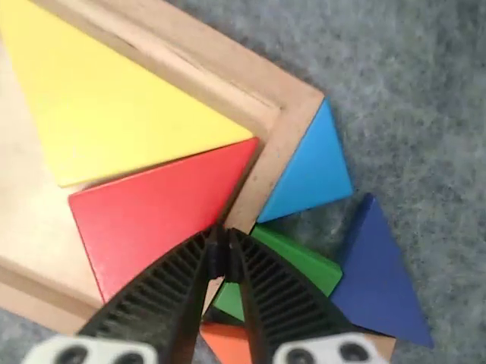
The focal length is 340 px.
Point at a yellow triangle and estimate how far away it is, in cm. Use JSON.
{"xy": [115, 106], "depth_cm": 11.6}
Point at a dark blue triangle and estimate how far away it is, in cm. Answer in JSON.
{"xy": [376, 273], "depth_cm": 12.8}
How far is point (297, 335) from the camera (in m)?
0.081
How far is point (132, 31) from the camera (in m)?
0.116
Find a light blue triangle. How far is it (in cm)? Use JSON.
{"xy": [311, 171], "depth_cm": 11.9}
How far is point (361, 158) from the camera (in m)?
0.128
